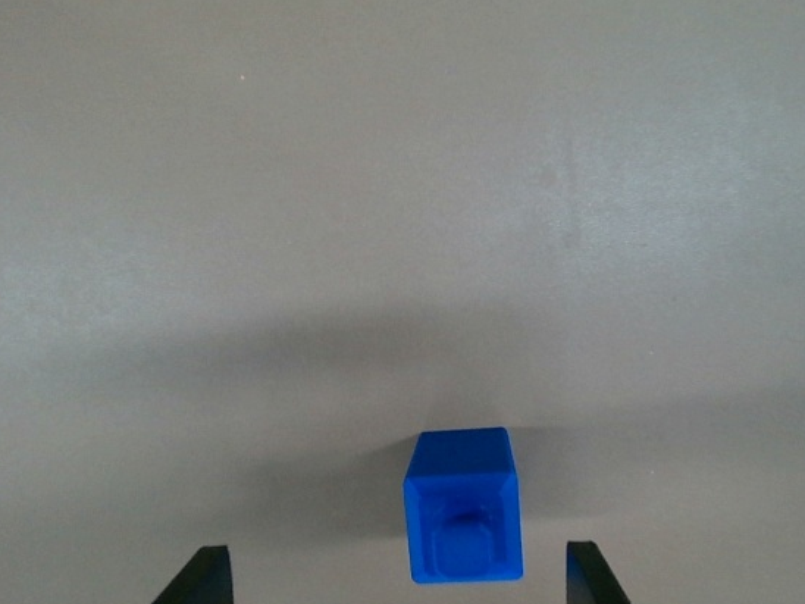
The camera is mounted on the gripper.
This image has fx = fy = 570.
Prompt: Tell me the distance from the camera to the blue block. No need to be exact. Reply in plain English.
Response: Around 0.23m.

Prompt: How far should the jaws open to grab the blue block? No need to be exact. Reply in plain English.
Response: Best guess: 0.05m.

